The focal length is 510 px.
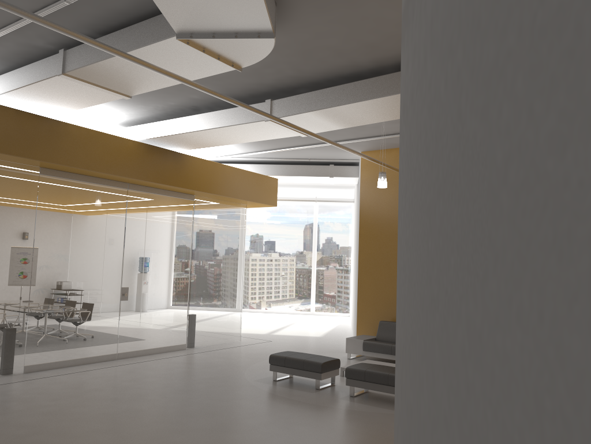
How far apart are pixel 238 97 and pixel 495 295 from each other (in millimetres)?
7433

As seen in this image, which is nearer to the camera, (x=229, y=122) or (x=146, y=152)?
(x=229, y=122)

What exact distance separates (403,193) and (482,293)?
1959 millimetres

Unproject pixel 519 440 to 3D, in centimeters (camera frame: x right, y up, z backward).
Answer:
(47, -46, -108)

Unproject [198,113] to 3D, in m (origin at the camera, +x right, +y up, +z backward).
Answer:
(-1.74, 1.95, -9.18)

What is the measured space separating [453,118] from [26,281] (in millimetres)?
8032

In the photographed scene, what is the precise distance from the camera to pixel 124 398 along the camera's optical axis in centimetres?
682

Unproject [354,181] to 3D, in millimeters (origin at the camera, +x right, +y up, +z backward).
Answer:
(1539, 1069, -13448)

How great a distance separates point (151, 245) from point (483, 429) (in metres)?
9.41

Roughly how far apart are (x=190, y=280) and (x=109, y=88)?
5.11 m

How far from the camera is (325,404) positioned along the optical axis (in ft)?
22.4

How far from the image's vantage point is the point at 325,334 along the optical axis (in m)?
14.0

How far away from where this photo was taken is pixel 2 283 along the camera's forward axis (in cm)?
780

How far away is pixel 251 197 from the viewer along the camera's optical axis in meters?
11.9

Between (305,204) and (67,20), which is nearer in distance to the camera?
(67,20)

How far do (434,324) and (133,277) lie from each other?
28.1 ft

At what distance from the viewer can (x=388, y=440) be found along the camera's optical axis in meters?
5.50

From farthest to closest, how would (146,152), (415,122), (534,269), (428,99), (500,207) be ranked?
(146,152), (415,122), (428,99), (500,207), (534,269)

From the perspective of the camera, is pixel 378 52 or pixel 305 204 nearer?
pixel 378 52

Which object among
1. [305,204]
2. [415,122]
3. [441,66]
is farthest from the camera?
[305,204]

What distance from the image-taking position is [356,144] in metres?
11.1

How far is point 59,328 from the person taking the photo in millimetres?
8550

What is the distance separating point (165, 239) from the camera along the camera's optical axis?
411 inches
